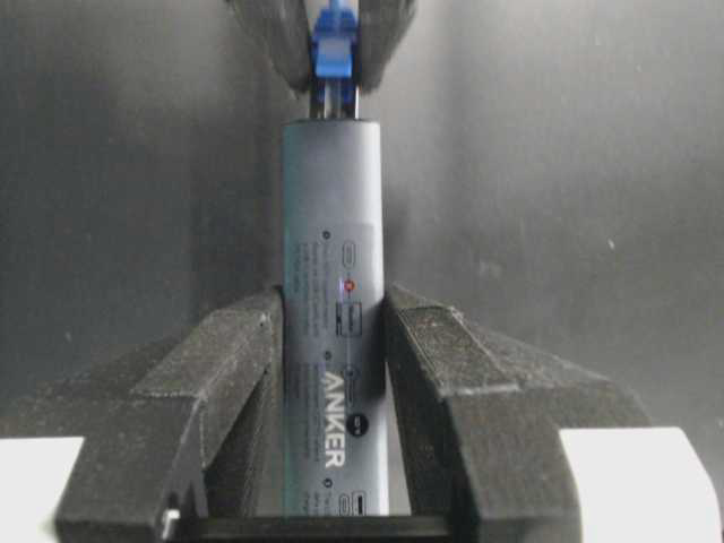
Q1. Give the depth of the point at x=449, y=119 relative to the camera.
A1. roughly 0.267 metres

Q2. Give the depth of the point at x=180, y=207 relative to the camera.
A2. roughly 0.263 metres

Q3. Give the depth of the point at x=62, y=324 relative to the camera.
A3. roughly 0.261 metres

